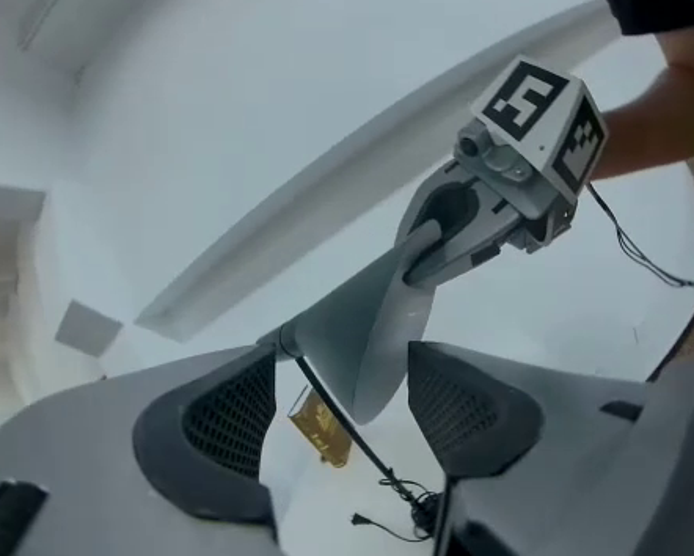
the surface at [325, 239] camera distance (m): 0.681
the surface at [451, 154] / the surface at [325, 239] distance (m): 0.437
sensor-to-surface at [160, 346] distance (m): 0.745
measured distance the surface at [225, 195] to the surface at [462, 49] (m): 0.709
